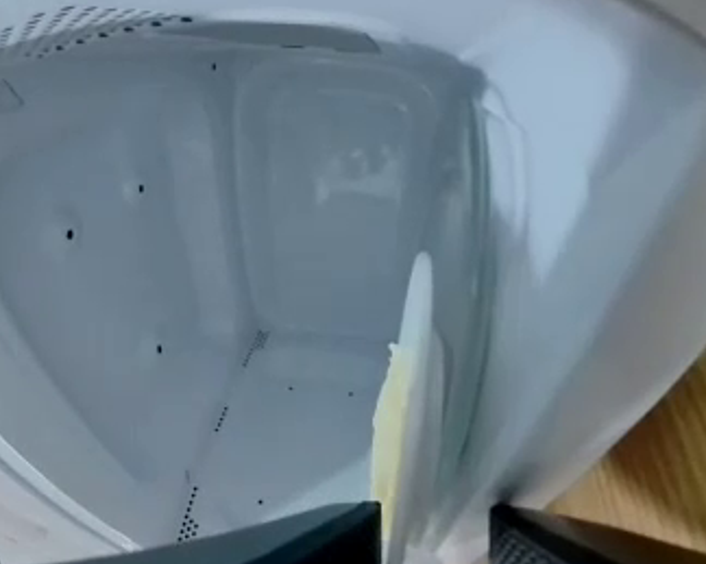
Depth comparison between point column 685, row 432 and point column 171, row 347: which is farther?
As for point column 685, row 432 and point column 171, row 347, the farther away is point column 171, row 347.
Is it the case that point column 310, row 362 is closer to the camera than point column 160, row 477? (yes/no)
no
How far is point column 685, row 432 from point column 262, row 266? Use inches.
The actual distance between point column 685, row 432 and point column 262, row 266 is close to 14 inches.
